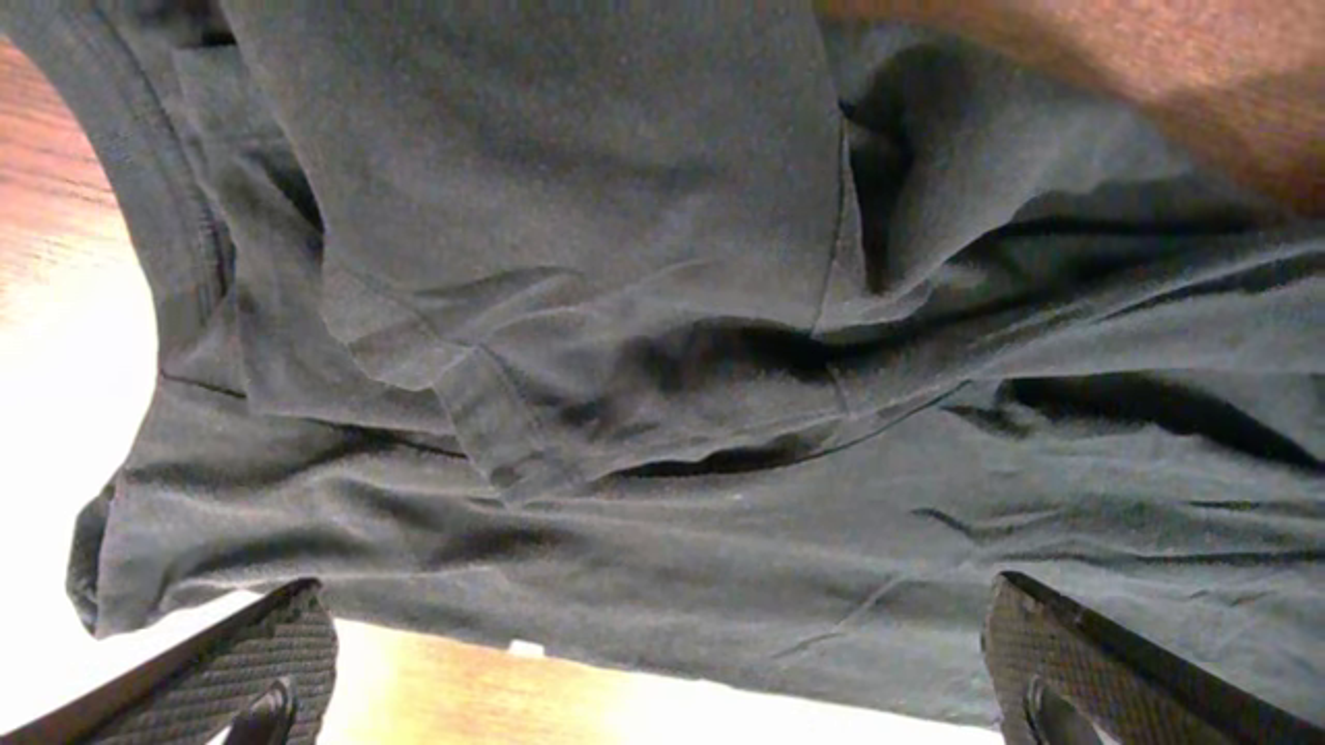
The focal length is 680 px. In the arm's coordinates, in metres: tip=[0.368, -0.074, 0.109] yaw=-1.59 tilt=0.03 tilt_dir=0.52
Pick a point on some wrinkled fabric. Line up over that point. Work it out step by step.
Wrinkled fabric: pixel (620, 311)
Spot straight below the gripper: (668, 345)
Gap right in the image: about -0.012 m
Gap up in the image: about 0.014 m
Image right, in the arm's axes = (cos(yaw), sin(yaw)) = (cos(-1.59), sin(-1.59)) = (-0.019, -1.000)
Image up, in the arm's axes = (-sin(yaw), cos(yaw)) = (1.000, -0.019)
Move = gap right * image right + gap up * image up = -0.012 * (-0.019, -1.000) + 0.014 * (1.000, -0.019) = (0.014, 0.012) m
Goal = tip + move = (0.368, -0.074) + (0.014, 0.012) = (0.382, -0.062) m
Length of the move = sqrt(0.014^2 + 0.012^2) = 0.018 m
Lined up already (within 0.02 m)? 0.018 < 0.02, so yes
